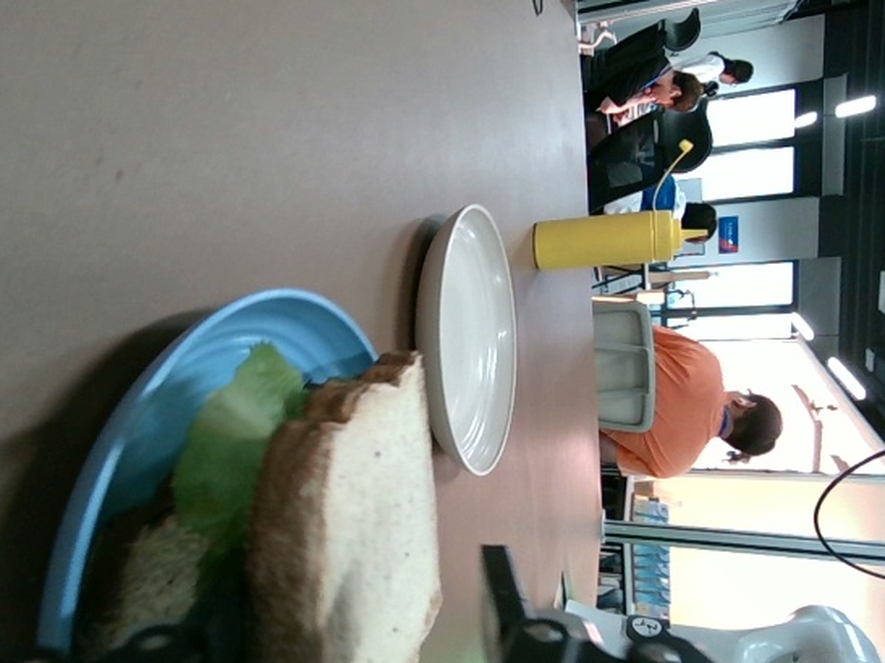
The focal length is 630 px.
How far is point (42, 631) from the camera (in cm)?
14.5
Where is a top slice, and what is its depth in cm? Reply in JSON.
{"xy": [343, 566], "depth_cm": 14.4}
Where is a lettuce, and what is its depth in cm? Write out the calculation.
Pixel: (237, 442)
Endpoints: (194, 529), (276, 350)
Span in pixels = sqrt((276 - 194)**2 + (529 - 350)**2) = 197 px
Physical span ~ 5.7 cm
Depth = focal length * physical span / span in pixels = 630 * 5.7 / 197 = 18.2 cm
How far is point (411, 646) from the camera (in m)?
0.19
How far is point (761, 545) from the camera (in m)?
1.63
